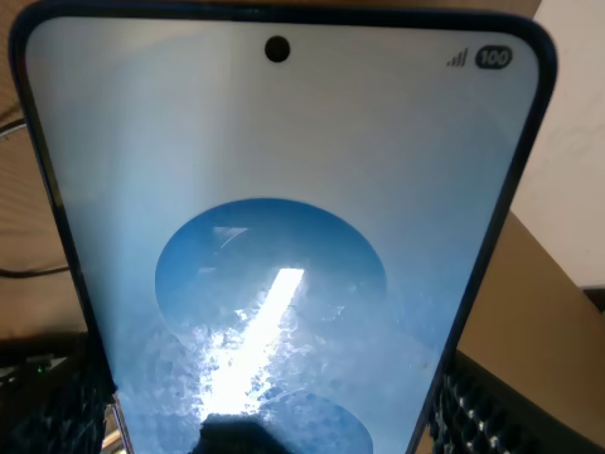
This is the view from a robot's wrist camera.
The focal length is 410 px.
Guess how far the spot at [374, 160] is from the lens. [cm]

Depth: 6.5 cm.

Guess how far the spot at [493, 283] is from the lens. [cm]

Depth: 89.7 cm.

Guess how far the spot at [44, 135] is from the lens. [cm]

Depth: 6.2 cm.

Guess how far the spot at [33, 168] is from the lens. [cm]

Depth: 25.5 cm.

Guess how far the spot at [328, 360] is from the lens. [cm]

Depth: 8.5 cm.

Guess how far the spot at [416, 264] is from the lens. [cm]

Depth: 7.4 cm.

